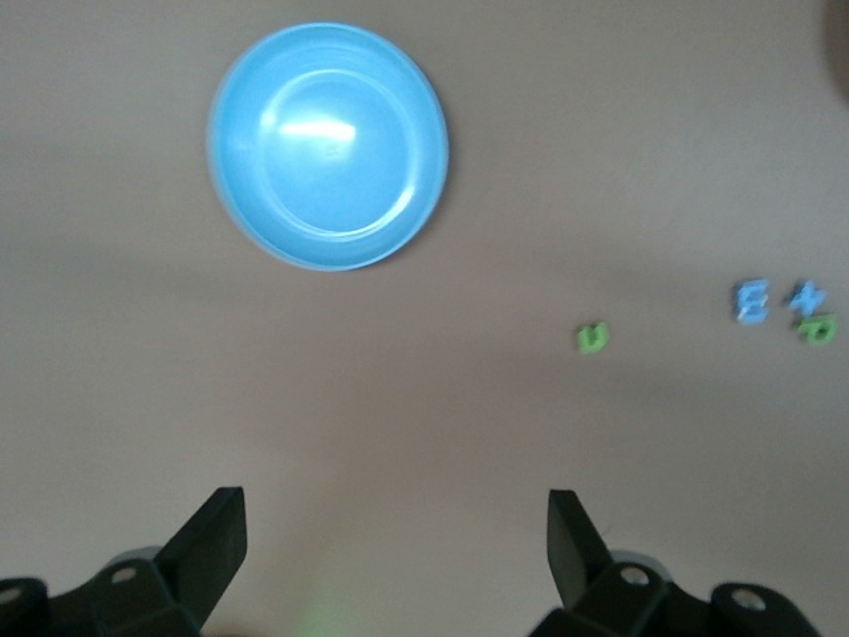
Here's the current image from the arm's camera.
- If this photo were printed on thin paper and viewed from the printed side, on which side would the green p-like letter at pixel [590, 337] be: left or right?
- right
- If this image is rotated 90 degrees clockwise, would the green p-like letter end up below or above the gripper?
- below
